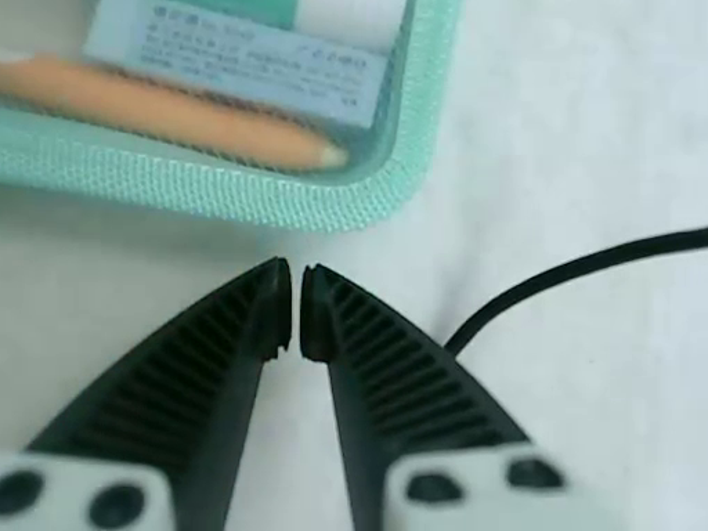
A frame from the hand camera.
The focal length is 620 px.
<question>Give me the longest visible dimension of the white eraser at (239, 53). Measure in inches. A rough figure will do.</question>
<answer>3 inches</answer>
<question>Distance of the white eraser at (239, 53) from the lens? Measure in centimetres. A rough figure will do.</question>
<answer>16 centimetres</answer>
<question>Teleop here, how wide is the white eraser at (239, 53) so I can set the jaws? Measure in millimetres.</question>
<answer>21 millimetres</answer>
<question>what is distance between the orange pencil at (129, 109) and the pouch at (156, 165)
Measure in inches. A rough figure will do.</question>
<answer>1 inch</answer>
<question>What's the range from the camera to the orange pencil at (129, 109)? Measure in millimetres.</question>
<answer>157 millimetres</answer>
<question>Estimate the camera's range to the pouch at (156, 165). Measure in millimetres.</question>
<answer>142 millimetres</answer>
